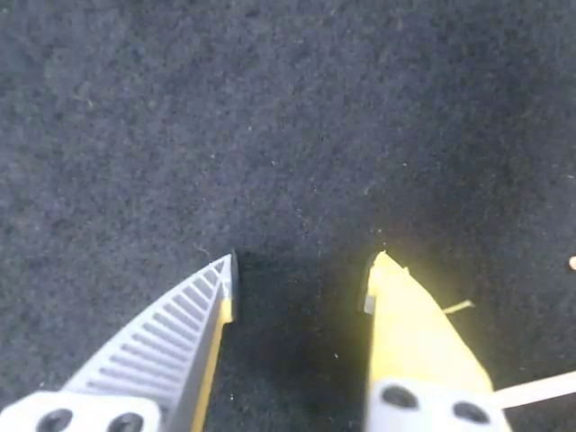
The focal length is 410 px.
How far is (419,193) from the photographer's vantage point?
5.06 inches

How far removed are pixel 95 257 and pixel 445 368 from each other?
10.0cm

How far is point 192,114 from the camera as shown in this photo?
0.119 metres

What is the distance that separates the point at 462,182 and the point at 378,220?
0.029m

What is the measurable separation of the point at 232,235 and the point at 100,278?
0.042 metres

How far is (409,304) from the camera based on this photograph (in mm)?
103

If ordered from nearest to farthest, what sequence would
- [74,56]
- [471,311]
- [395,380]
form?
[395,380] < [74,56] < [471,311]

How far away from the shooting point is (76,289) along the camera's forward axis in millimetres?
125

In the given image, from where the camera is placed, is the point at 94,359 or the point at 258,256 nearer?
the point at 94,359

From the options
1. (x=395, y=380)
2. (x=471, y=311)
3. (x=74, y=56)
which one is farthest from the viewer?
(x=471, y=311)

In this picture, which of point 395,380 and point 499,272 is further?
point 499,272

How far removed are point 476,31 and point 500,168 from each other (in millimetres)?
42

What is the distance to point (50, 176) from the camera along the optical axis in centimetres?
12.0

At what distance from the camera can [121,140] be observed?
11.9 cm

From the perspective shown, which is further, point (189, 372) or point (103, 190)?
point (103, 190)

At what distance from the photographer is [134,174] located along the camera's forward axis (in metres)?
0.121

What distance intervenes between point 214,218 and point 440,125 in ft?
0.245

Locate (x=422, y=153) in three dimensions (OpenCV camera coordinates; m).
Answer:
(0.045, -0.018, 0.127)

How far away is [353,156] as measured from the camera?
12.5cm

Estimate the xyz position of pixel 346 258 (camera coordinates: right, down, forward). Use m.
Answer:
(0.022, 0.015, 0.130)

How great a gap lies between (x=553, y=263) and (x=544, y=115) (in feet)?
0.157

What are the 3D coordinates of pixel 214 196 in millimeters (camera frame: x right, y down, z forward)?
(-19, -4, 124)

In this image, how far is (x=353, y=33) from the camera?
120 mm
